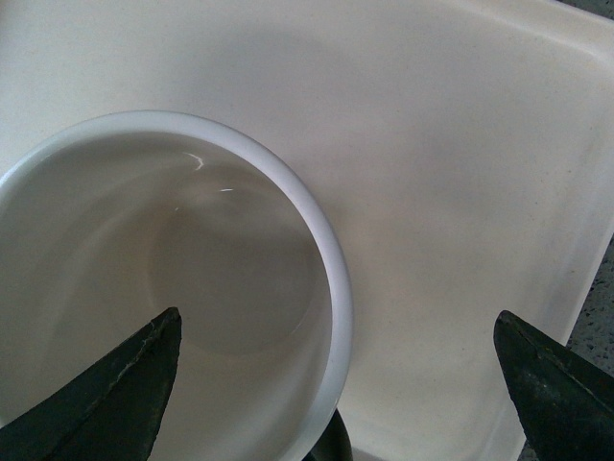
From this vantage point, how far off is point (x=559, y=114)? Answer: 167 mm or so.
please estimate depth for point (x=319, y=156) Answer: I'd say 171 mm.
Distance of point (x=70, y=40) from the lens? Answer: Looks like 176 mm.
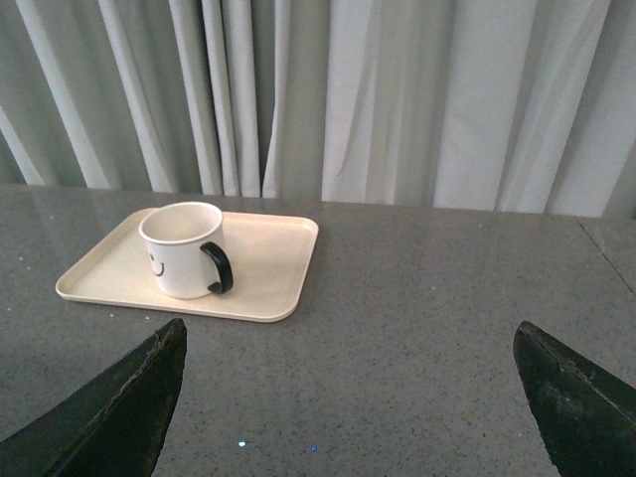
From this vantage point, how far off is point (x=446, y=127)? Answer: 594 mm or so.
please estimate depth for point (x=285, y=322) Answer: I'd say 442 mm.
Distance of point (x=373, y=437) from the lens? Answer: Looks like 326 mm.
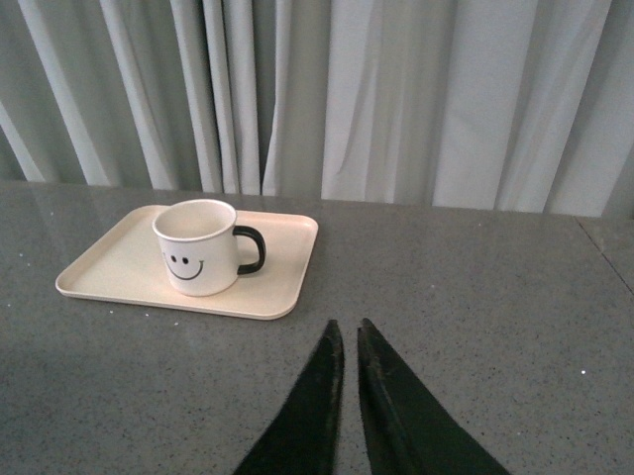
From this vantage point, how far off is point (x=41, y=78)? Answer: 683 mm or so.
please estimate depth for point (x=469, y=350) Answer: I'd say 403 mm.
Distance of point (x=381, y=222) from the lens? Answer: Looks like 630 mm.
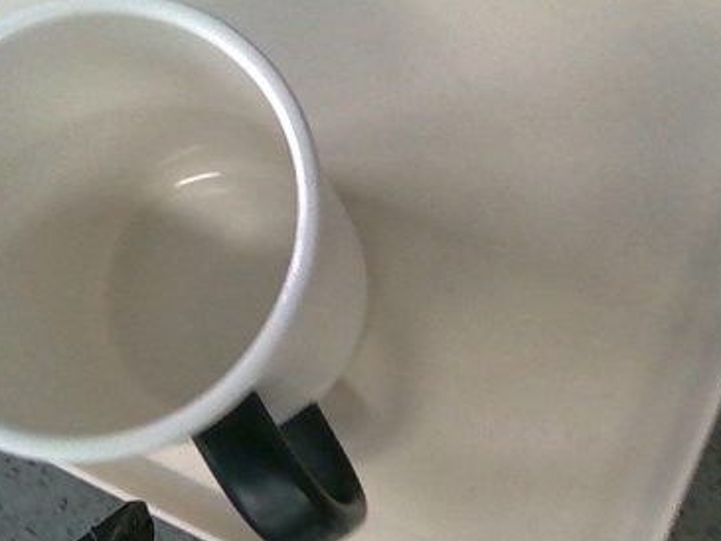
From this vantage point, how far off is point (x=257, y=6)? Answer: 264 mm or so.
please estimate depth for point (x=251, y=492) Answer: I'd say 152 mm.
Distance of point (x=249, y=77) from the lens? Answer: Looks like 160 mm.
